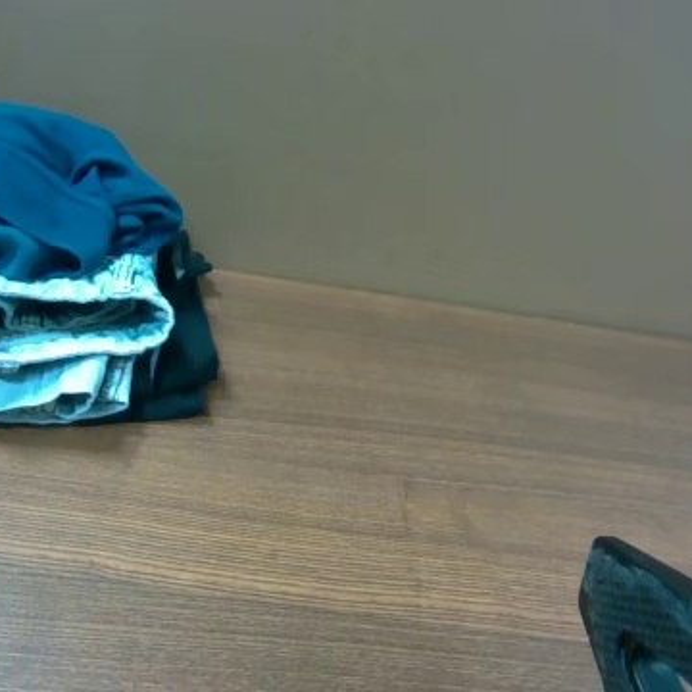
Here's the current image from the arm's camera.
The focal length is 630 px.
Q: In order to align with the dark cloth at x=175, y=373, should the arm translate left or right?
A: left
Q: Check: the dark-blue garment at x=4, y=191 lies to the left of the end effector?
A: yep
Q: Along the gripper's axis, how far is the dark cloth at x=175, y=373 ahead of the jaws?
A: 29.4 cm
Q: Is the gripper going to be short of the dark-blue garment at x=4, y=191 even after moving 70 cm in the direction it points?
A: nope
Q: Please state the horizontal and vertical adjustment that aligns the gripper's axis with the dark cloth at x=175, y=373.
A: 7.3 cm to the left, 12.6 cm down
